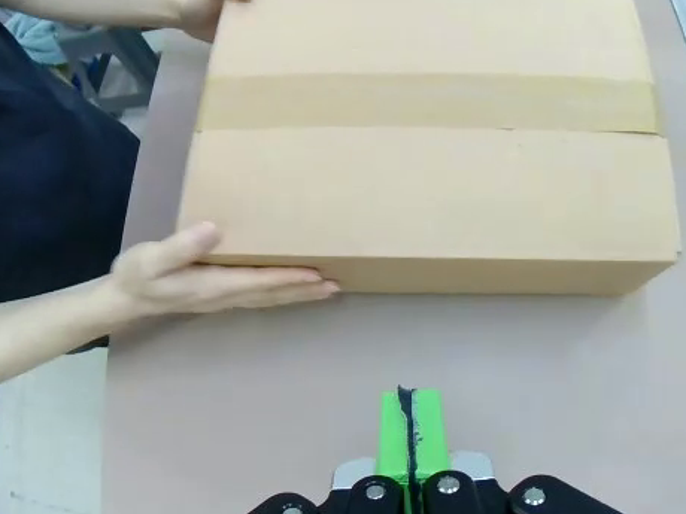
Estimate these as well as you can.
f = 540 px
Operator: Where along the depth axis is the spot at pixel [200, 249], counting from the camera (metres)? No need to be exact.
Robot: About 0.36 metres
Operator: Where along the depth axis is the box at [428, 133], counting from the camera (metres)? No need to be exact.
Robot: About 0.37 metres
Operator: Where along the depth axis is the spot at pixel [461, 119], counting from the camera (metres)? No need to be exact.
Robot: About 0.37 metres
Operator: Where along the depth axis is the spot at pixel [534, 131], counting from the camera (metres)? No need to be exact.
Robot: About 0.36 metres
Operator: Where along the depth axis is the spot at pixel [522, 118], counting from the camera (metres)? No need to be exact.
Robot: About 0.36 metres
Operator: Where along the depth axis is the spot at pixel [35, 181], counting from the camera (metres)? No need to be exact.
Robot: About 0.50 metres
